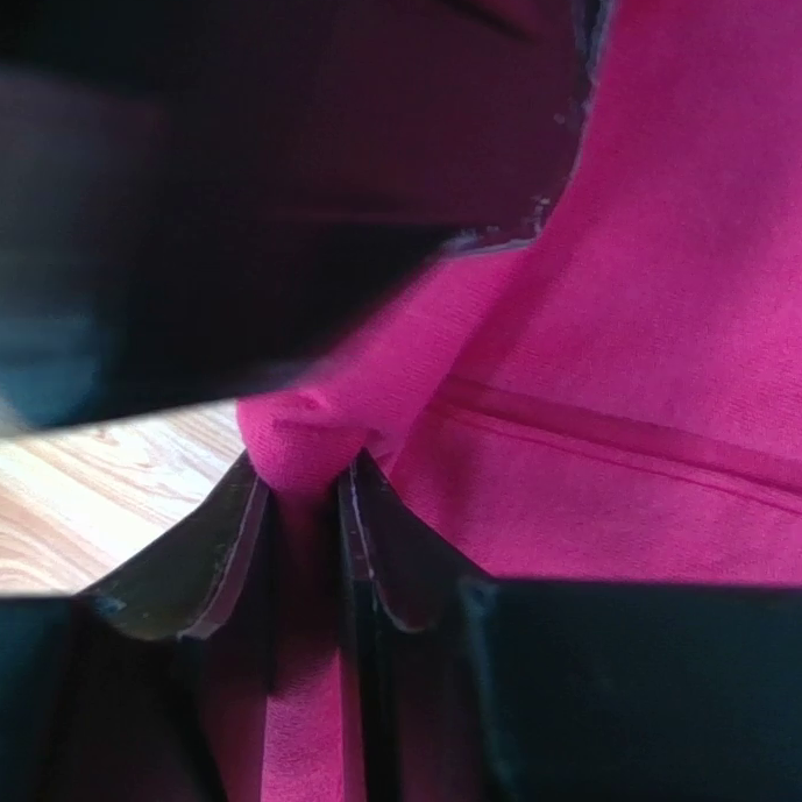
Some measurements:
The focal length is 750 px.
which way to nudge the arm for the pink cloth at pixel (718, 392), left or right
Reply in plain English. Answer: My answer: right.
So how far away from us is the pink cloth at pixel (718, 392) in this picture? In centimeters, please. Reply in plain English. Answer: The depth is 12.0 centimetres.
